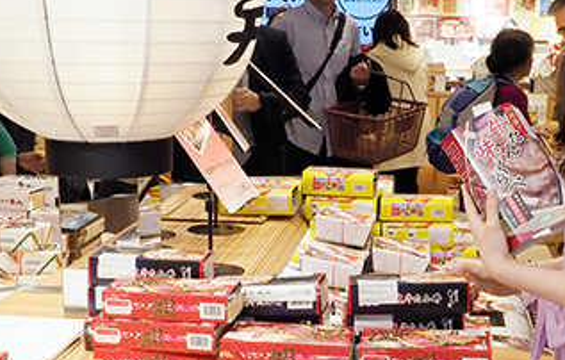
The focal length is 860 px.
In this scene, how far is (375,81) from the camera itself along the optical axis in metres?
4.65

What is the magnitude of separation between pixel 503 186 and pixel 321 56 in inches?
131

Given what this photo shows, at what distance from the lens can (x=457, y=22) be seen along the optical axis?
10980mm

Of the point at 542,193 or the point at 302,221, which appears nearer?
the point at 542,193

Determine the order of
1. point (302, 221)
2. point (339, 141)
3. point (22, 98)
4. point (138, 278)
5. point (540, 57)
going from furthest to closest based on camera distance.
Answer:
point (540, 57) → point (339, 141) → point (302, 221) → point (138, 278) → point (22, 98)

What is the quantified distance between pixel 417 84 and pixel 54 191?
10.2 ft

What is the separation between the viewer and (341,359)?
154cm

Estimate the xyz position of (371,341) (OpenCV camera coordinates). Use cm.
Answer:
(16, 29, 156)

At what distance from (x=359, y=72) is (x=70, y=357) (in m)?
3.07

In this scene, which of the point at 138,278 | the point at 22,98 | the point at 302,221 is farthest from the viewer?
the point at 302,221

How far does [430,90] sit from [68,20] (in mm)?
8127

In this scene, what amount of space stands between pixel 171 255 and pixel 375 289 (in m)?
0.48

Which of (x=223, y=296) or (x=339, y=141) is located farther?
(x=339, y=141)

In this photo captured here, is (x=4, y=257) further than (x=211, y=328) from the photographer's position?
Yes

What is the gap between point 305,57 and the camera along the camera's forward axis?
470 cm

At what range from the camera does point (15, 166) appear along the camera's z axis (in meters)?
4.19

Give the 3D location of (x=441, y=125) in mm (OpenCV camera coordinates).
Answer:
(850, -291, 4695)

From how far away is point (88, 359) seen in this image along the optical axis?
1.82 meters

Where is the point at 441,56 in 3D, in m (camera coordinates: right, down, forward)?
(1.99, -1.55, 10.98)

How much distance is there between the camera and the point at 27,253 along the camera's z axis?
256 cm

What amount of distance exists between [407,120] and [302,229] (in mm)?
1247

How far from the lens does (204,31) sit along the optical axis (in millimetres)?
1393

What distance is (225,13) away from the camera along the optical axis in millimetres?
1410
